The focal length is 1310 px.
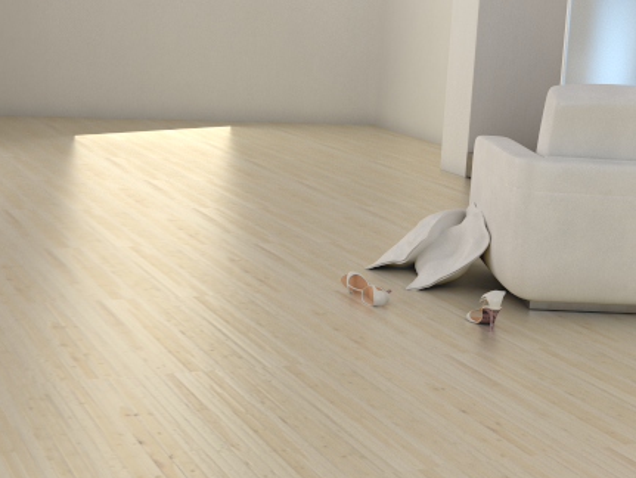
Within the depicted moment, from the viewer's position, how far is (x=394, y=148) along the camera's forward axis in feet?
32.0

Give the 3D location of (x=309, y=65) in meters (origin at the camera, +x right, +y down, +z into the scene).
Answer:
(-0.07, -1.46, 11.08)

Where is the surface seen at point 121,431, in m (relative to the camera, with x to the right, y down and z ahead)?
(-0.48, 0.48, 3.35)

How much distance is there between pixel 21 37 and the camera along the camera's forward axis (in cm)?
1016

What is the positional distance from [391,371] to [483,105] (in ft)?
15.1

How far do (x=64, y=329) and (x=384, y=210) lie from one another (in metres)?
2.93

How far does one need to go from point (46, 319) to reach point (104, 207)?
85.6 inches

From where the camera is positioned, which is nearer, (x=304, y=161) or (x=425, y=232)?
(x=425, y=232)

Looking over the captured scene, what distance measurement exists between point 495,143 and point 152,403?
2070 mm

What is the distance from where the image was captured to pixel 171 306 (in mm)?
4635

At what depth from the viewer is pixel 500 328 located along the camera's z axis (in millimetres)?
4562

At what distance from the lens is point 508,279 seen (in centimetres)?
479

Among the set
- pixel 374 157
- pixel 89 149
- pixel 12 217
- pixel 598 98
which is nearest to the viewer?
pixel 598 98

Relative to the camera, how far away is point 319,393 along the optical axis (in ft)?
12.2

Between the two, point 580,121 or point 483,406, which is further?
point 580,121

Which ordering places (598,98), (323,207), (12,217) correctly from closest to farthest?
(598,98)
(12,217)
(323,207)

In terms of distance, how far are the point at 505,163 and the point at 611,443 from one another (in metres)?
1.65

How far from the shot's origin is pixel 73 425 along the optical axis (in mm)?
3380

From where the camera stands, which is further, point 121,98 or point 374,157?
point 121,98

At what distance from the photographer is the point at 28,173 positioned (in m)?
7.43

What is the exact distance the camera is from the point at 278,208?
22.2ft

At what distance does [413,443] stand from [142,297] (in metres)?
1.66

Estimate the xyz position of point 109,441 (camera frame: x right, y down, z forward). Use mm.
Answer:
(-498, 490, 3274)
